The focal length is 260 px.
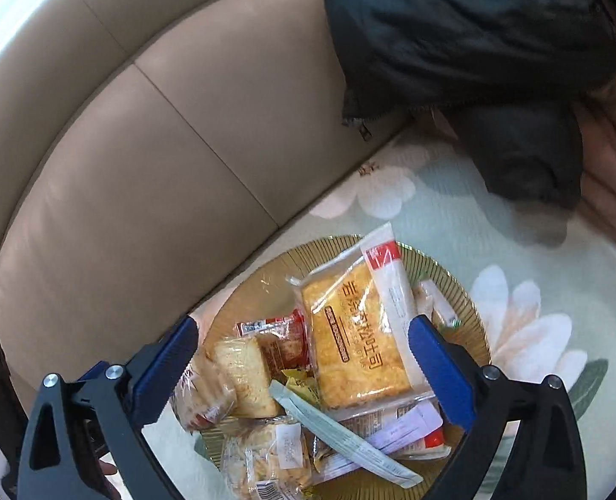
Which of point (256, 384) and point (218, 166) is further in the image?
point (218, 166)

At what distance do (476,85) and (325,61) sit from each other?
190mm

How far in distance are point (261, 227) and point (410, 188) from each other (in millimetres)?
214

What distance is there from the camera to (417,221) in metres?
0.307

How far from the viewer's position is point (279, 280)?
282 mm

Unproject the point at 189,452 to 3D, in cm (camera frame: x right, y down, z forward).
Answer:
(-12.4, 21.6, 19.5)

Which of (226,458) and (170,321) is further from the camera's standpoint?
(170,321)

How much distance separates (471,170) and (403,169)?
10.6 cm

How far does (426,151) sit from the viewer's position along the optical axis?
1.188 ft

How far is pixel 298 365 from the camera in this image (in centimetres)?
21.4

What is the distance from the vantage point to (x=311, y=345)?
0.187m

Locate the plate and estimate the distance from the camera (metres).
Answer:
(259, 288), 0.284 metres

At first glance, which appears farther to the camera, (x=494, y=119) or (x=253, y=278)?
(x=253, y=278)

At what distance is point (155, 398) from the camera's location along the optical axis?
0.207 ft

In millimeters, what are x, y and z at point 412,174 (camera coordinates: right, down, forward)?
(153, -109, 350)

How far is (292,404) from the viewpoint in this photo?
16.7 cm

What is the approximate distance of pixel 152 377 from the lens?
0.209 feet

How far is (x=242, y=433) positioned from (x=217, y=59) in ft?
1.192
